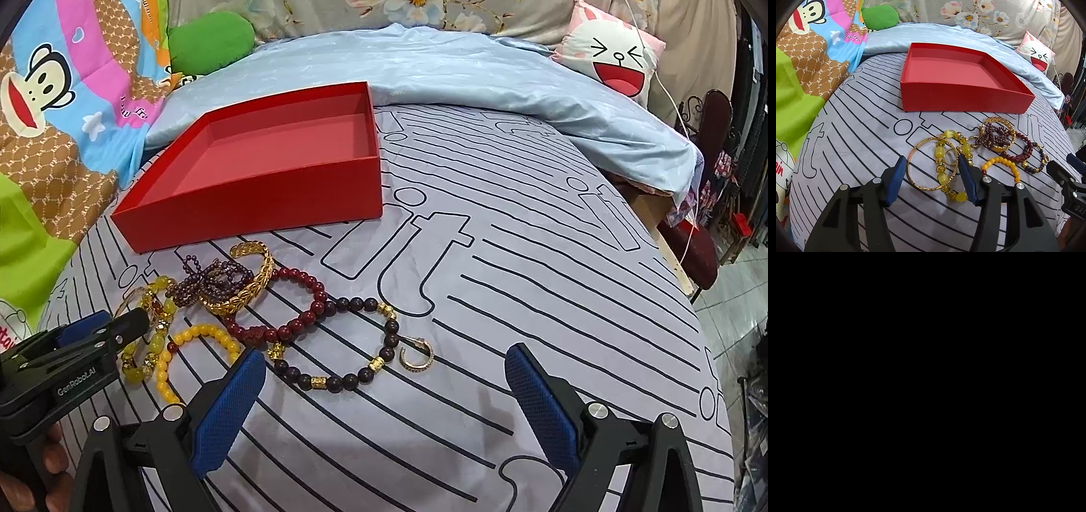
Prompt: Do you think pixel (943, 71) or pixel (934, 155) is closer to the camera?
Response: Pixel (934, 155).

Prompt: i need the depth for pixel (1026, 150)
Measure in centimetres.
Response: 14.0 cm.

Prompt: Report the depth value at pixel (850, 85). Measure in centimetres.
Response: 20.4 cm.

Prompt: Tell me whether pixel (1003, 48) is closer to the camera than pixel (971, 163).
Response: No.

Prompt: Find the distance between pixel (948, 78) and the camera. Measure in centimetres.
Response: 24.3 cm.

